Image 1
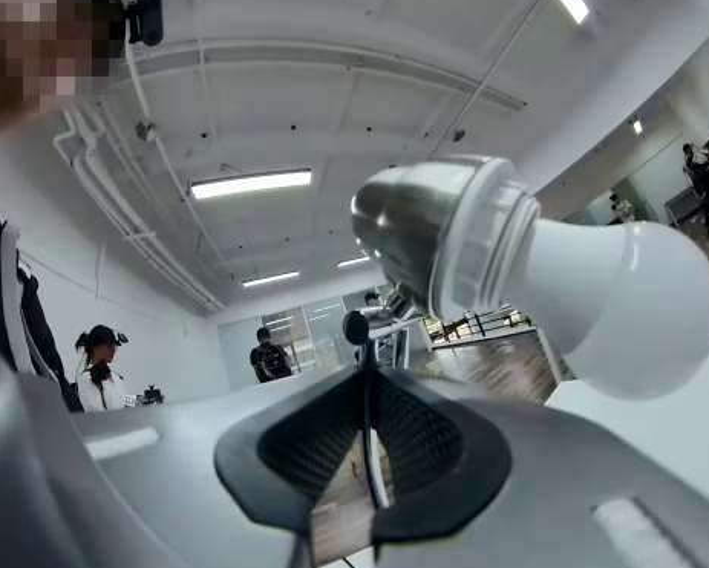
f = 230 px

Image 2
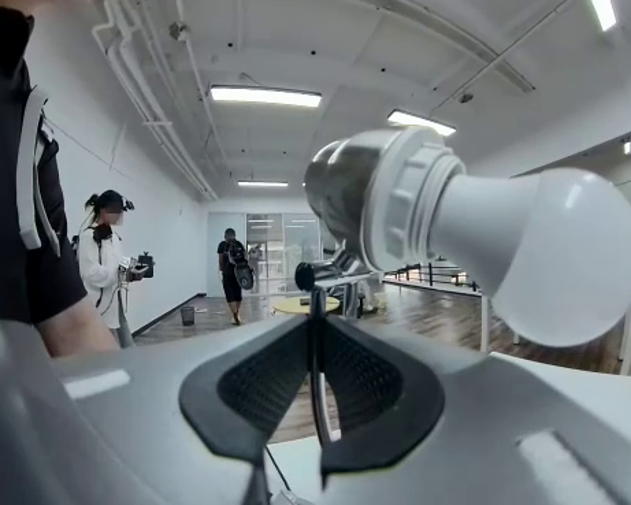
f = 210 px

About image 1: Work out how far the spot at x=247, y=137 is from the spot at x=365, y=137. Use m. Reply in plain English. As the crow flies, the spot at x=247, y=137 to the spot at x=365, y=137 is 1.6m.
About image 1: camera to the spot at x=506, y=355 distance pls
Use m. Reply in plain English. The spot at x=506, y=355 lies at roughly 3.2m from the camera.
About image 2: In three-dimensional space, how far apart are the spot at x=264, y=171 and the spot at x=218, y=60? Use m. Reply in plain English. A string stretched from the spot at x=264, y=171 to the spot at x=218, y=60 would measure 4.0m.
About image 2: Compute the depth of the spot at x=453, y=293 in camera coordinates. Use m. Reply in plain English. The camera sees the spot at x=453, y=293 at a depth of 4.2m.
